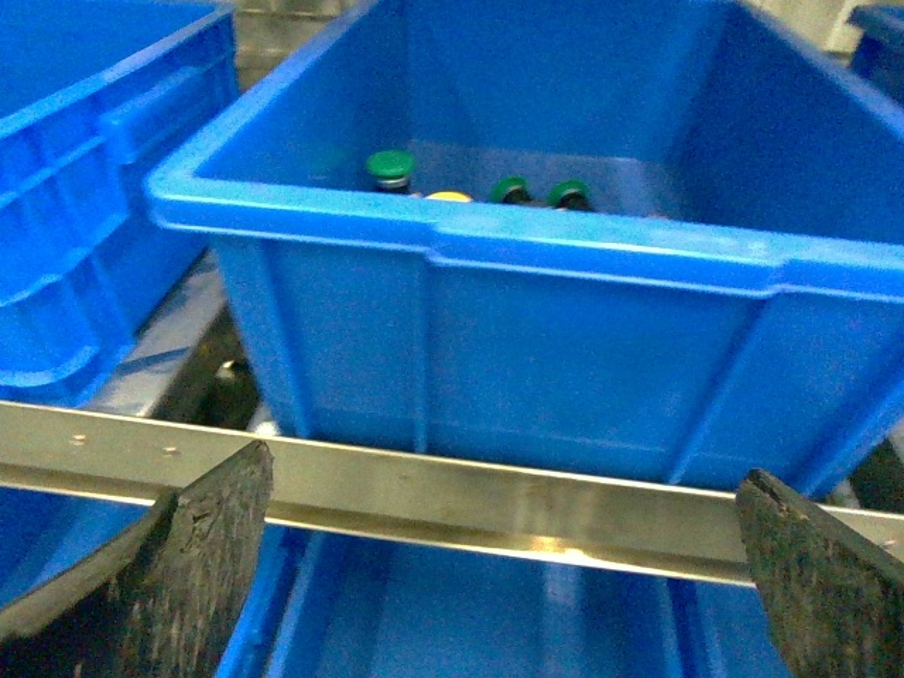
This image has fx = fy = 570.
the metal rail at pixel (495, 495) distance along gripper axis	0.127 metres
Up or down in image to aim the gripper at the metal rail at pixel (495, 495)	down
